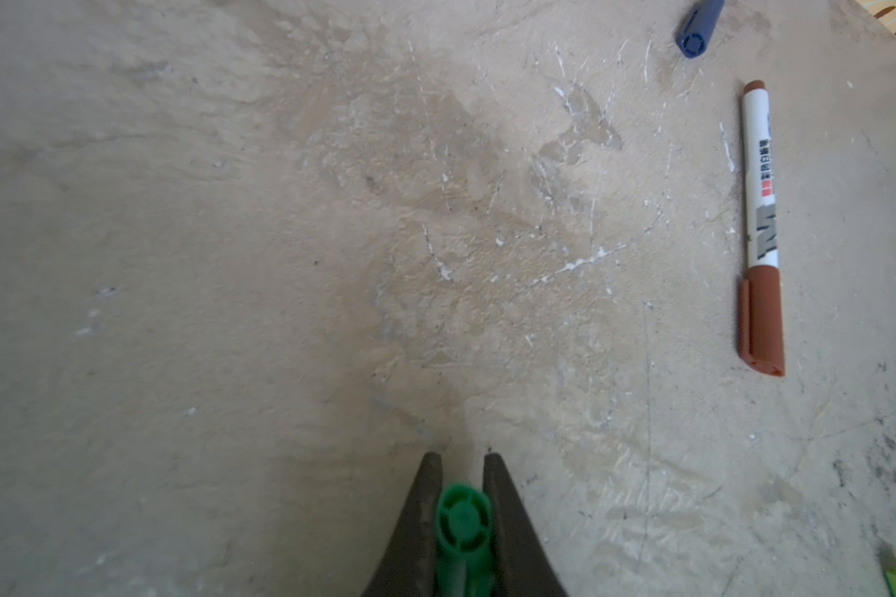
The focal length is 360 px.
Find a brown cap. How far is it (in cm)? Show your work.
Location: (760, 326)
Edges: (756, 265), (762, 372)
Apparent size = sqrt((762 - 756)^2 + (372 - 265)^2) = 107 px
Physical size: about 4.1 cm
Distance = focal length * physical size / apparent size = 360 * 4.1 / 107 = 13.8 cm
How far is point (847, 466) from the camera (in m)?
0.153
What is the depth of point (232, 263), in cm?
9.7
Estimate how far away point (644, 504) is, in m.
0.119
